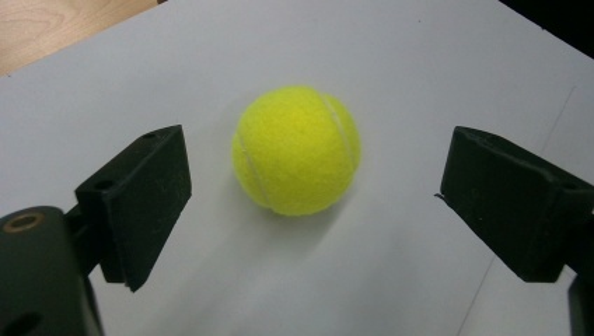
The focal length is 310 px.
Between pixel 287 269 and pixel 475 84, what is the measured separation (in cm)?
22.8

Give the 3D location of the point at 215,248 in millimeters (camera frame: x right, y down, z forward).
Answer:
(-44, 44, 165)

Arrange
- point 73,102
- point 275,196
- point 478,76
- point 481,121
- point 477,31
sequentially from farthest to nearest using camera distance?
point 477,31 > point 478,76 > point 481,121 > point 73,102 > point 275,196

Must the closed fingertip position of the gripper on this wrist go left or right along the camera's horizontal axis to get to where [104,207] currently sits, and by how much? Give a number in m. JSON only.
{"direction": "left", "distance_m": 0.045}

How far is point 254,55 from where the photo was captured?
233mm

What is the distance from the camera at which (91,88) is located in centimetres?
19.4

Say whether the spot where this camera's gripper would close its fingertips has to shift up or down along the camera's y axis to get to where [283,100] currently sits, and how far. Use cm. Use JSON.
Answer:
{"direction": "up", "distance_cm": 2.6}

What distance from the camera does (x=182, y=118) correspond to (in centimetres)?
19.6

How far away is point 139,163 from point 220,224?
0.335 feet

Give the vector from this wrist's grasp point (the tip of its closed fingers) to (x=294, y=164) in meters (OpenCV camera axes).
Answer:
(-0.005, 0.003, 0.024)

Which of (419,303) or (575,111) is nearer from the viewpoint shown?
(419,303)

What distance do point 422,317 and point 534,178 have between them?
130mm

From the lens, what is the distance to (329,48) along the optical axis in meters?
0.25

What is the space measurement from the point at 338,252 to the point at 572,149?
0.23 metres

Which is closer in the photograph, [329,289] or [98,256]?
[98,256]

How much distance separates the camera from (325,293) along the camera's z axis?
165mm

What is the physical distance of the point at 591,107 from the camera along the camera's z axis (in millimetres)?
276

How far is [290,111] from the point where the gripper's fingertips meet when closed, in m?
0.04

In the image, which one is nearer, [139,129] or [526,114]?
[139,129]

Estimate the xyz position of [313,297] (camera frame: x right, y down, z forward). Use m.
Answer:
(0.009, 0.070, 0.163)

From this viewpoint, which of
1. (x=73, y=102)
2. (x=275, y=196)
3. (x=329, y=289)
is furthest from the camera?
(x=73, y=102)

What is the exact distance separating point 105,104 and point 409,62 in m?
0.23

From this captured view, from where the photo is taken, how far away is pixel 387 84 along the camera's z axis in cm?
24.6

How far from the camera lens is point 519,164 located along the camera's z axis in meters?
0.07

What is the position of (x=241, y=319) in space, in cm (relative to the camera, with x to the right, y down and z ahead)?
(-2.8, 7.6, 15.2)

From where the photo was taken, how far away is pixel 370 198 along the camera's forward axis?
0.644 feet

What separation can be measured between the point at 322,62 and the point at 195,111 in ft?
0.36
